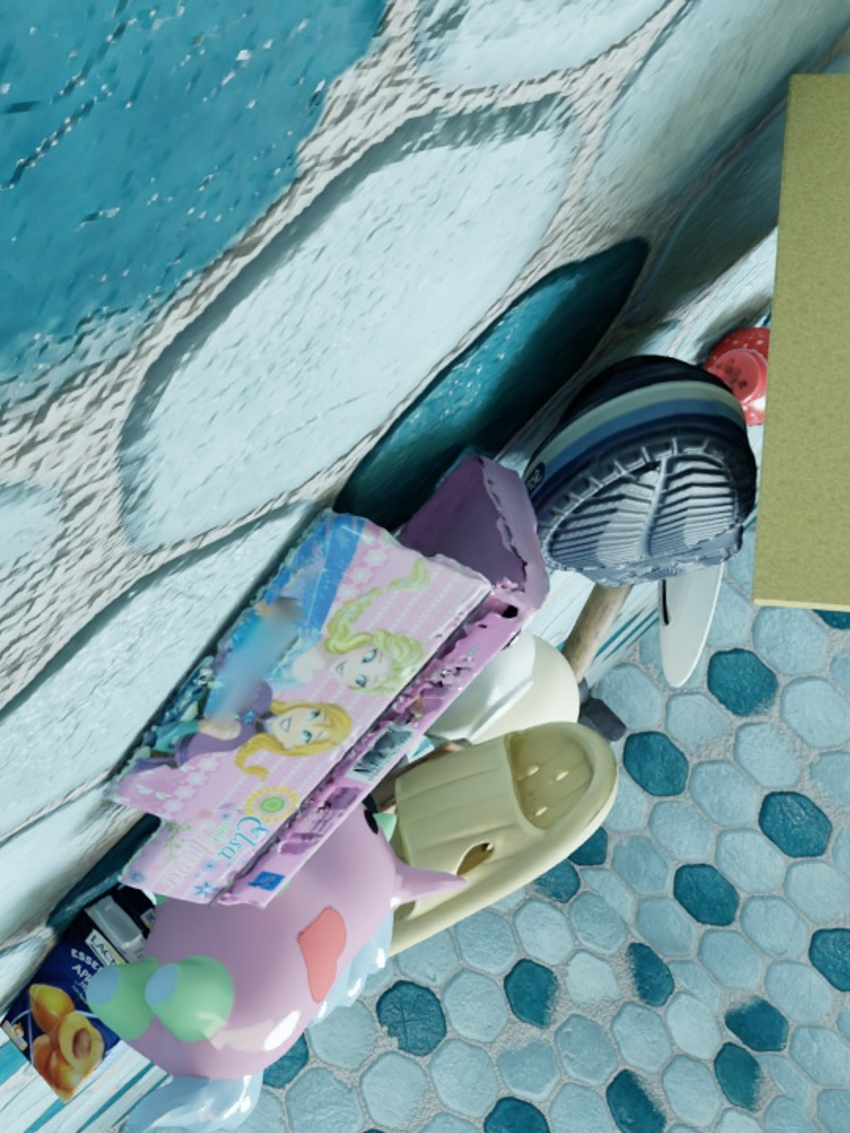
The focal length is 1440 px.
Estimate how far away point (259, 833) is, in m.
0.56
